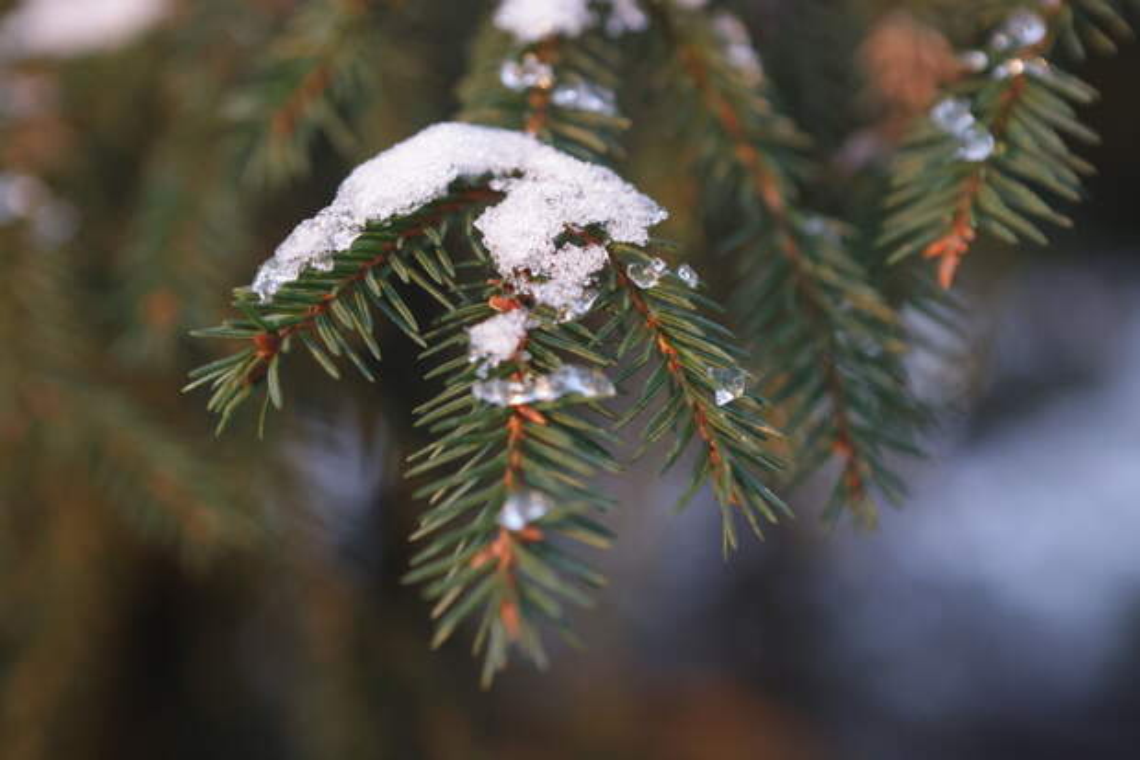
- Does the width of the spruce branch at [504, 494] exceed 2 in?
- no
